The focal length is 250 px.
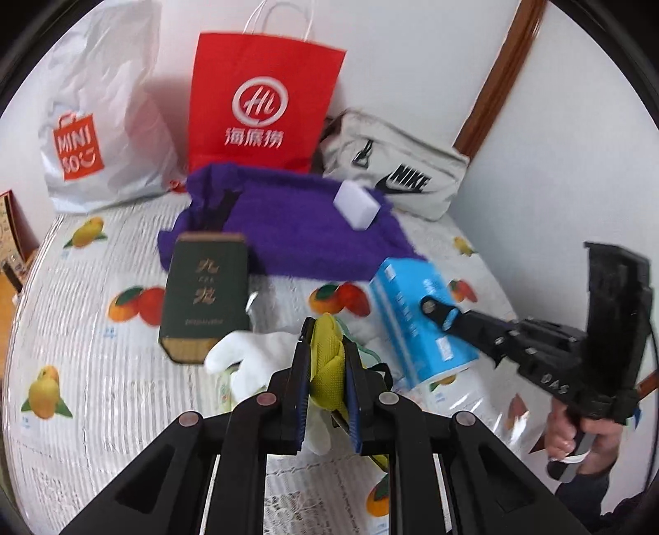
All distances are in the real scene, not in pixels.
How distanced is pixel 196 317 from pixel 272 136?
1.076 ft

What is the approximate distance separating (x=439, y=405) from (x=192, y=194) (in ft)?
1.39

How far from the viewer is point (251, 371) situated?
160 mm

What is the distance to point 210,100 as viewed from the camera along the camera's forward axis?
279mm

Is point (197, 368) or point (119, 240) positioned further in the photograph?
point (119, 240)

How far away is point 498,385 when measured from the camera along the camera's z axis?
1.007 feet

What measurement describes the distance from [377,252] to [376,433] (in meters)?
0.35

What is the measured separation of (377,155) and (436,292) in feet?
0.98

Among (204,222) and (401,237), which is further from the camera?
(401,237)

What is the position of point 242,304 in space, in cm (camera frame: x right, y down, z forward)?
(-7.0, 1.5, 20.6)

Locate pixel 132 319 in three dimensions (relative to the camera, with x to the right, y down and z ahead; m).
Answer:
(-0.211, 0.036, 0.215)

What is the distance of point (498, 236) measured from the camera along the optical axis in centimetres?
59.9

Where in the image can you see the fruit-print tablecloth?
[82,329]

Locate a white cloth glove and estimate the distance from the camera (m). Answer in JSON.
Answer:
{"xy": [247, 350], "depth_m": 0.164}

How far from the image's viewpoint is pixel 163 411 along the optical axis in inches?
6.94

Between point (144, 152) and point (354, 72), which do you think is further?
point (354, 72)

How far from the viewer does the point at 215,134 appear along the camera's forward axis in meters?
0.33

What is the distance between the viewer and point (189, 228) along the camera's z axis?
0.28 meters

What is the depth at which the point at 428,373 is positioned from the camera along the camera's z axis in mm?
238
